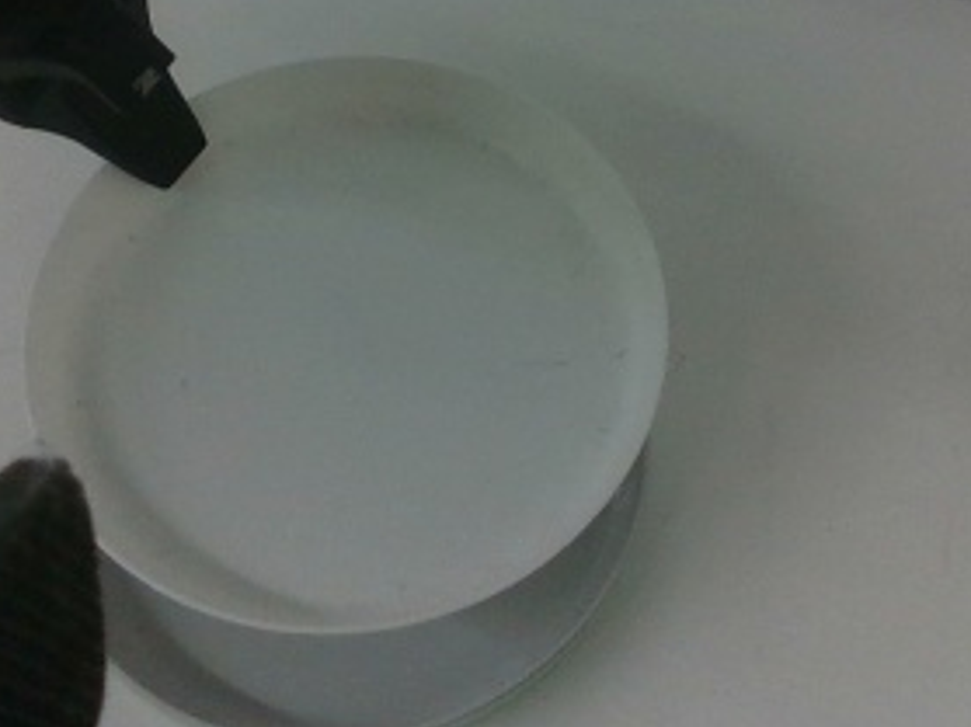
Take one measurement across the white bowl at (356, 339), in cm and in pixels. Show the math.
Physical size ≈ 21.6 cm
Edge pixels: (257, 71), (469, 716)
Size in pixels = √((469 - 257)² + (716 - 71)²) = 679 px
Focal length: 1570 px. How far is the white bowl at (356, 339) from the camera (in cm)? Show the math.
Depth = focal length × physical size / size in pixels = 1570 × 21.6 / 679 = 49.9 cm
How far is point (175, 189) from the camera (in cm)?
52.3
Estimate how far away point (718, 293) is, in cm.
56.3
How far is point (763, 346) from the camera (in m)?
0.55
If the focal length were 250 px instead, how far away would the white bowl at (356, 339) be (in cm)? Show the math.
Depth = focal length × physical size / size in pixels = 250 × 21.6 / 679 = 8.0 cm
